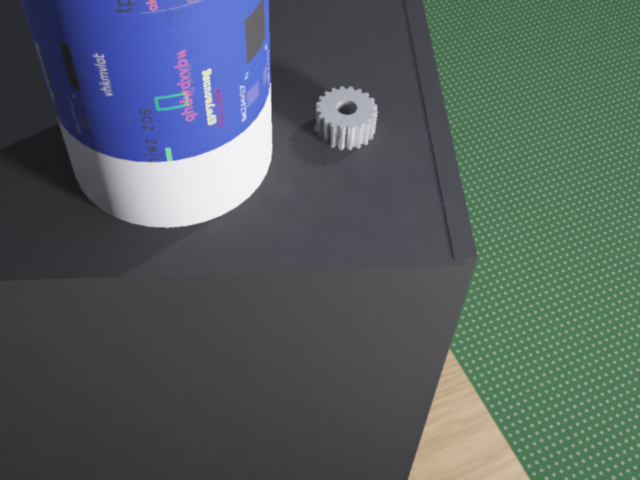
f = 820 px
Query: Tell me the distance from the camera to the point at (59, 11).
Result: about 261 mm
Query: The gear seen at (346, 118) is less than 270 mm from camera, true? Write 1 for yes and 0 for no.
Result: 0
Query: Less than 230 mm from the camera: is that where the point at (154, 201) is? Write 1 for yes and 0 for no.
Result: 0
